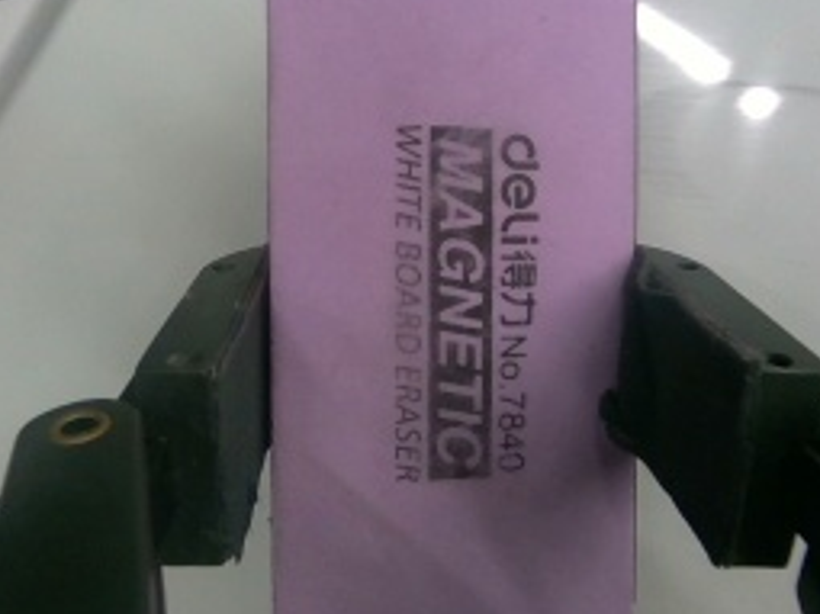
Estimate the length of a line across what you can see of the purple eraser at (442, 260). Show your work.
True size ≈ 5.0 cm
Opposite edges: (271, 260), (628, 260)
Size in pixels = 628 - 271 = 357 px
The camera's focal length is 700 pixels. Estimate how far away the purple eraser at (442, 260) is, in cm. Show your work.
Depth = focal length * true size / size in pixels = 700 * 5.0 / 357 = 9.8 cm
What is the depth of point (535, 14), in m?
0.094
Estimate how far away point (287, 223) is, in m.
0.095
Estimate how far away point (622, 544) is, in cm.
10.1
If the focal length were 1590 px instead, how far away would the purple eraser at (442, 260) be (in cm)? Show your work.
Depth = focal length * true size / size in pixels = 1590 * 5.0 / 357 = 22.3 cm
